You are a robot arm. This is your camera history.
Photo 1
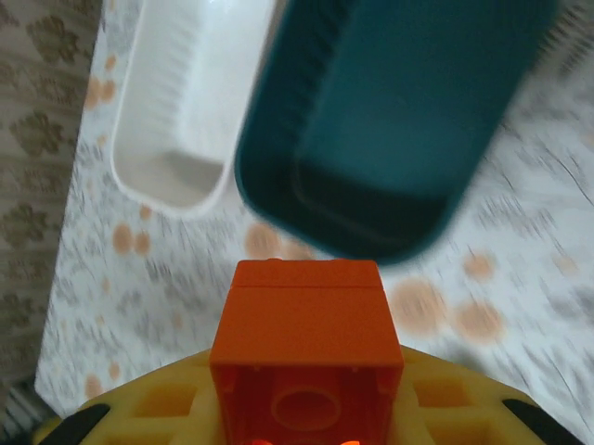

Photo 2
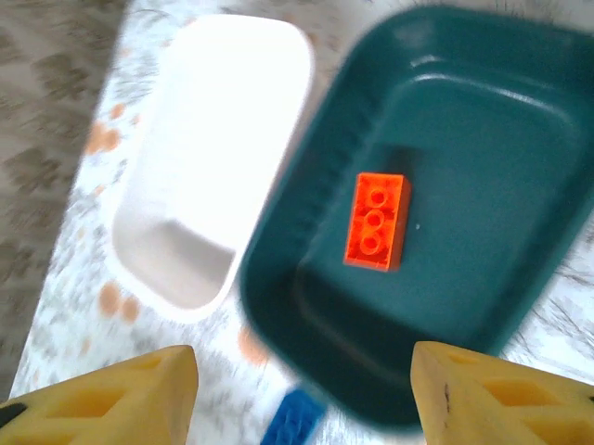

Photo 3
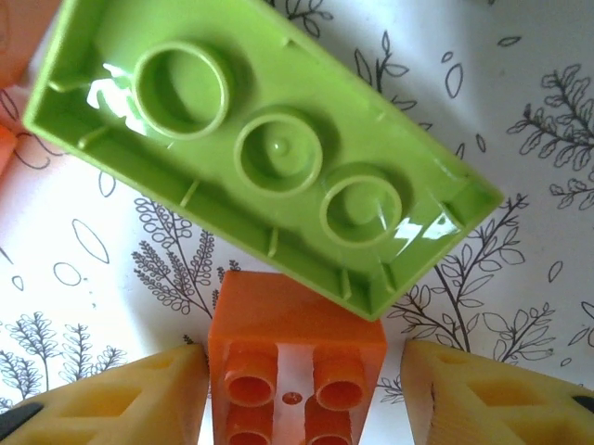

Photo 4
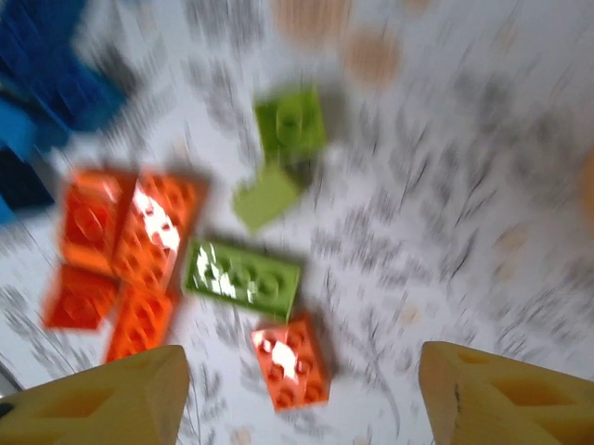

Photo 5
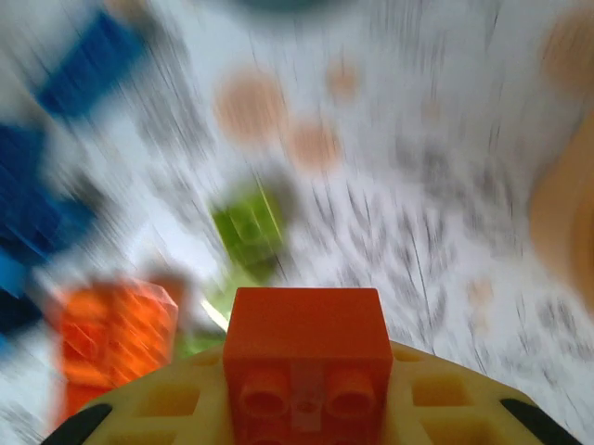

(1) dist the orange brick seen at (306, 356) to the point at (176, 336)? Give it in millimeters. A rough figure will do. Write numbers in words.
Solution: one hundred seventy millimetres
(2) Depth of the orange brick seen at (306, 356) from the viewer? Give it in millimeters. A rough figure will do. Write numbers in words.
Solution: sixty-eight millimetres
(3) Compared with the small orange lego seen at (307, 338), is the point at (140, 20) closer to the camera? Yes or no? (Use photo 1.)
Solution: no
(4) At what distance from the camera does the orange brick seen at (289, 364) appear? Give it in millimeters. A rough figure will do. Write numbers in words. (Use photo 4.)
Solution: two hundred two millimetres
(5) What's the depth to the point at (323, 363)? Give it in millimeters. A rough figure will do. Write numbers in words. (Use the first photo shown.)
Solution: sixty-one millimetres
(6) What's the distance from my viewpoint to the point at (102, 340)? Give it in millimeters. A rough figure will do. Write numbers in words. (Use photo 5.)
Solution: two hundred twelve millimetres
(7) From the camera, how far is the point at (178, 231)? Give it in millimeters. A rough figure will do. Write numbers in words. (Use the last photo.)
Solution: two hundred nineteen millimetres
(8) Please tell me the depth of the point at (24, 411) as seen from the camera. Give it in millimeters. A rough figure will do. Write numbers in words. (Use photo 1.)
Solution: five hundred fifty-three millimetres
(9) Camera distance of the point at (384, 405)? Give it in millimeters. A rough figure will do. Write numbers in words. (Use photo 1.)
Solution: sixty-one millimetres
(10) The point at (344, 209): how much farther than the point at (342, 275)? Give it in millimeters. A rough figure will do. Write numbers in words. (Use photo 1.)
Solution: two hundred thirteen millimetres
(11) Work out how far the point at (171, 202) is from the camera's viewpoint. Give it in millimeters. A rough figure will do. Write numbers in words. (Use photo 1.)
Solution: three hundred twenty-five millimetres
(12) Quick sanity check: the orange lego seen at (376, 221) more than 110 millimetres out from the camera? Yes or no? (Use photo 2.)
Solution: yes
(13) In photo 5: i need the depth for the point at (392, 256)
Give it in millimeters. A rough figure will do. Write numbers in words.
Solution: two hundred millimetres
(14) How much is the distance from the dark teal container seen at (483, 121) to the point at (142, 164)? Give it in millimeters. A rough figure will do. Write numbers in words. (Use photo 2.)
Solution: two hundred ninety-six millimetres
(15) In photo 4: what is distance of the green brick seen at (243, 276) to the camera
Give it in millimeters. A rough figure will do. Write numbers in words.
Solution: two hundred five millimetres
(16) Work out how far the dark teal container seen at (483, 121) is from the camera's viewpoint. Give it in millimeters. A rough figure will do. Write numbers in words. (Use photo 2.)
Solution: two hundred fifty-three millimetres
